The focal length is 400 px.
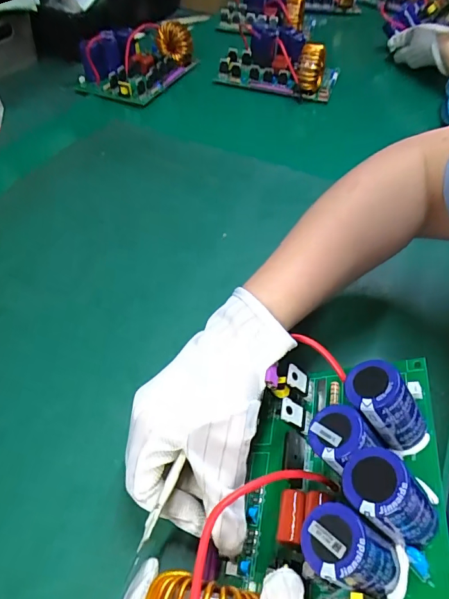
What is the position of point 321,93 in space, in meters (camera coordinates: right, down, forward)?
(0.158, -0.336, 0.661)

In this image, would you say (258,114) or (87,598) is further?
(258,114)

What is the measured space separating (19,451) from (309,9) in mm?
979

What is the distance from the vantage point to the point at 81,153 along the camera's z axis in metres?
0.541

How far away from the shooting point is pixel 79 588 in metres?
0.247

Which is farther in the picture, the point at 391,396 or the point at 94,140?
the point at 94,140

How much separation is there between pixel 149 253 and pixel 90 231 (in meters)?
0.073

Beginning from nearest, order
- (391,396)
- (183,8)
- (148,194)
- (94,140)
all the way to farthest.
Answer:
(391,396)
(148,194)
(94,140)
(183,8)

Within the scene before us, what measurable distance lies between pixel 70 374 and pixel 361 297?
271 millimetres

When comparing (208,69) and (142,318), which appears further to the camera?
(208,69)

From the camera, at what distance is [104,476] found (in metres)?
0.286

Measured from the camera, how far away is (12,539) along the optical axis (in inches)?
10.39

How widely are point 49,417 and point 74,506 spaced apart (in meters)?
0.070

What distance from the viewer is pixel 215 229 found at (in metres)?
0.451

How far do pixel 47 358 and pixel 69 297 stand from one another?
0.070 meters

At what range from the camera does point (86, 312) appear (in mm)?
370

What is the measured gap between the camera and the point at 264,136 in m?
0.746

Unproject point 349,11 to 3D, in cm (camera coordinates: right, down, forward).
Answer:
(29.1, -67.2, 94.8)

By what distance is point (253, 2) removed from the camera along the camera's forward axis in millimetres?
840

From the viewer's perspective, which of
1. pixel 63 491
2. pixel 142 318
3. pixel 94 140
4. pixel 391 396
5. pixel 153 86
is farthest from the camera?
pixel 153 86

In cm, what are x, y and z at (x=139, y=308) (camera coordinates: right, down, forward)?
(-8.0, 0.9, 37.8)

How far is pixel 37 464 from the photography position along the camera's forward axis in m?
0.291

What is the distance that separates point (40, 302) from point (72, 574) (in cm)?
22.6
